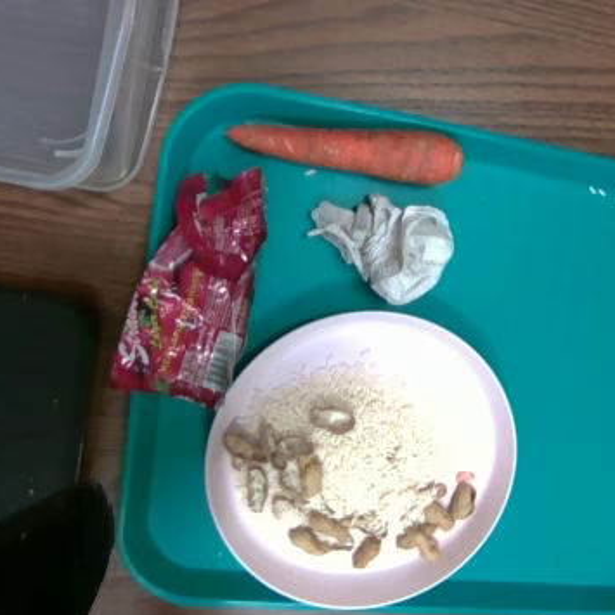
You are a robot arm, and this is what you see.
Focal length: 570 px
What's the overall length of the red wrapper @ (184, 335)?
That's around 0.112 metres.

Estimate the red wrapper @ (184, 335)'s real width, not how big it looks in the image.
About 0.056 metres, judging by the image.

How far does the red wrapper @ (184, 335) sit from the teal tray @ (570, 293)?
The distance is about 0.238 metres.

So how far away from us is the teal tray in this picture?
About 0.364 metres from the camera.

